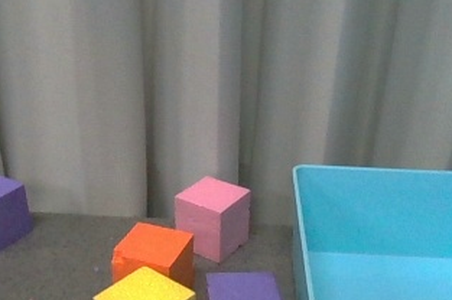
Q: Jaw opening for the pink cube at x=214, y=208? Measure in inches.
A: I'd say 3.2 inches.
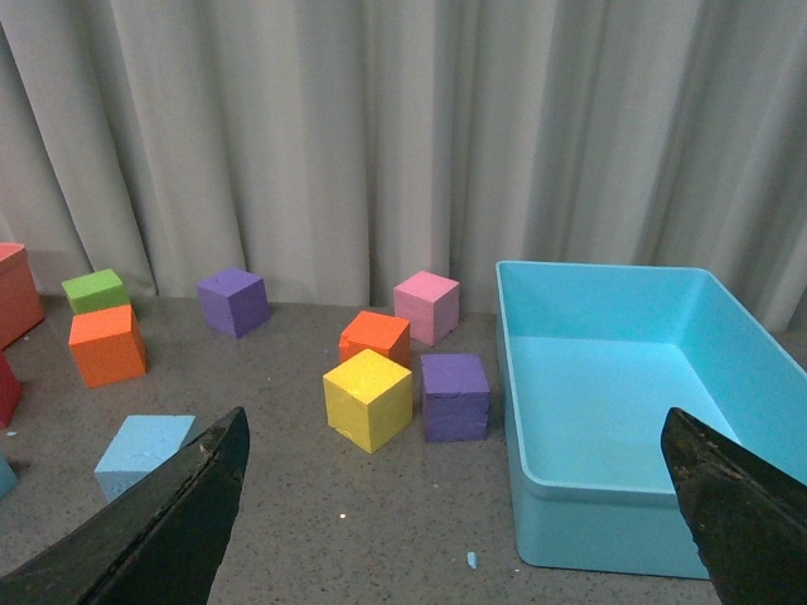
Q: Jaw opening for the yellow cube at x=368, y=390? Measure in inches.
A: I'd say 3.6 inches.
